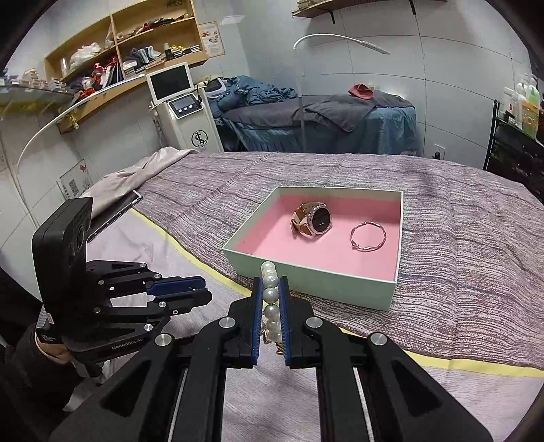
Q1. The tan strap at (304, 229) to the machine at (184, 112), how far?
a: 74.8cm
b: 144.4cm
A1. b

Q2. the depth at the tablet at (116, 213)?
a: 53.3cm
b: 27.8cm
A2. a

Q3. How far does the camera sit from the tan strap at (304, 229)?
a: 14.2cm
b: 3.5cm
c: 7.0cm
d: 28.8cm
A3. d

